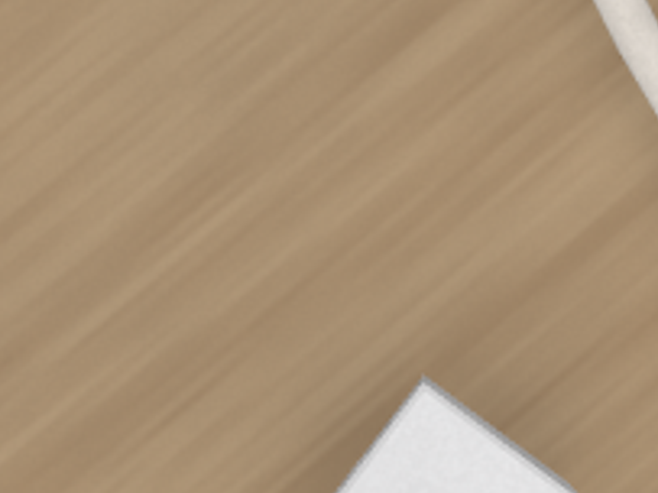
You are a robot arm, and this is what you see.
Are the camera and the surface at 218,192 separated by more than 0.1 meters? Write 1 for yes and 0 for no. 1
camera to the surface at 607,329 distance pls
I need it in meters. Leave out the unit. 0.21
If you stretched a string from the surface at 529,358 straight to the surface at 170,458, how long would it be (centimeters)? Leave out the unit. 5
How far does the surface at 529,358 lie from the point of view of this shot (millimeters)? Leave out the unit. 215
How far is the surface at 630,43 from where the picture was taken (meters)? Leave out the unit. 0.21
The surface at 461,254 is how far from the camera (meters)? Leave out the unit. 0.22
